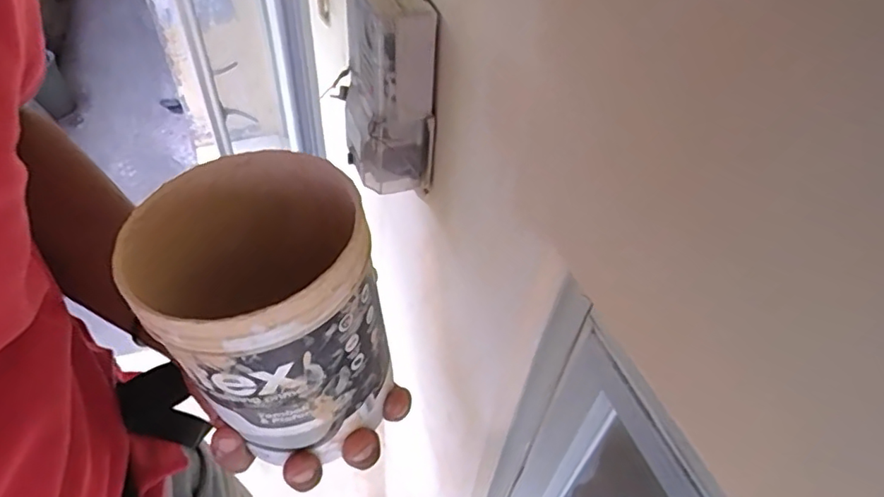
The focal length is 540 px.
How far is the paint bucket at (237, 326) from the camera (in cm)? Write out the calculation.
Opposite edges: (268, 149), (270, 463)
Real size ≈ 16.1 cm
Size in the image = √((270 − 268)² + (463 − 149)²) = 314 px
Distance = focal length × real size / size in the image = 540 × 16.1 / 314 = 27.7 cm
